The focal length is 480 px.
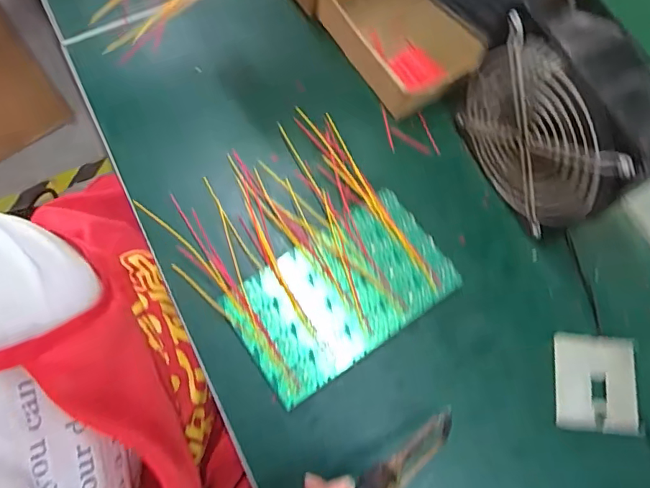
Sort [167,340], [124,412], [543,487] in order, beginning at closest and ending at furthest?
[124,412]
[543,487]
[167,340]

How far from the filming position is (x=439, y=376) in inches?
15.38

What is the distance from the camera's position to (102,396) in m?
0.280

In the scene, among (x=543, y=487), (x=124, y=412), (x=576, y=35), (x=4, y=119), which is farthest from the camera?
(x=4, y=119)

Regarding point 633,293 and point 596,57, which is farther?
point 633,293

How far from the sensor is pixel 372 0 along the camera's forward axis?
0.501 meters

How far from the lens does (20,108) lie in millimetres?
1132

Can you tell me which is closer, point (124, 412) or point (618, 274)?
point (124, 412)

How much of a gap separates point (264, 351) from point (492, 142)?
0.261 metres

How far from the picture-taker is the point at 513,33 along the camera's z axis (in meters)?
0.335

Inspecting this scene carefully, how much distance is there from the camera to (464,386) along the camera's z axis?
1.274 feet

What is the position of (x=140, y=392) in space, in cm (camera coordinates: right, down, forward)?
(-11.9, 9.6, 30.8)

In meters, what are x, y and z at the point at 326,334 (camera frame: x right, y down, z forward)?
(0.001, 0.073, 0.385)

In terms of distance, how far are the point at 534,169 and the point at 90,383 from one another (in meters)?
0.351

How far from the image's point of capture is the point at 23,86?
110.2cm

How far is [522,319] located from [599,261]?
93 millimetres

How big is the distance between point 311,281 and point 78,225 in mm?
234

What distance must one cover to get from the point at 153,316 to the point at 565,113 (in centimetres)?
36.2

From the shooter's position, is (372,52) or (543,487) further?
(372,52)

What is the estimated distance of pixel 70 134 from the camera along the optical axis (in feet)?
4.291

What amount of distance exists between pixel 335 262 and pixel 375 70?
7.65 inches

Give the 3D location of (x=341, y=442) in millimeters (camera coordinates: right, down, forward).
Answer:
(12, 152, 366)

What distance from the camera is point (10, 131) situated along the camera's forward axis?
1.160m
